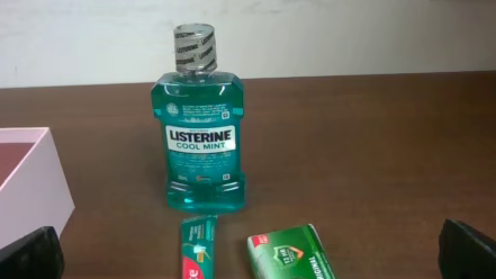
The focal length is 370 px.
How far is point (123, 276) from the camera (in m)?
0.291
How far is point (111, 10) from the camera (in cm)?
57.4
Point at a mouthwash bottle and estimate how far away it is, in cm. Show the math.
Location: (198, 95)
Edge pixels: (158, 119), (241, 117)
Apparent size = √((241 − 158)² + (119 − 117)²) = 83 px
Physical size ≈ 7.2 cm
Distance = focal length × physical size / apparent size = 370 × 7.2 / 83 = 32.1 cm
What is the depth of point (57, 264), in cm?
9.3
